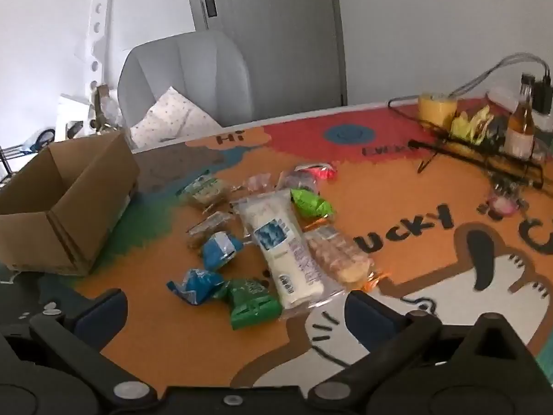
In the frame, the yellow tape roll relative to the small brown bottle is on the left.
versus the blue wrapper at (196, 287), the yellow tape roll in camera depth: farther
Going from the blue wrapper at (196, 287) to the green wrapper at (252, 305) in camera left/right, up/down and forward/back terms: 0.050m right, 0.009m down and 0.032m back.
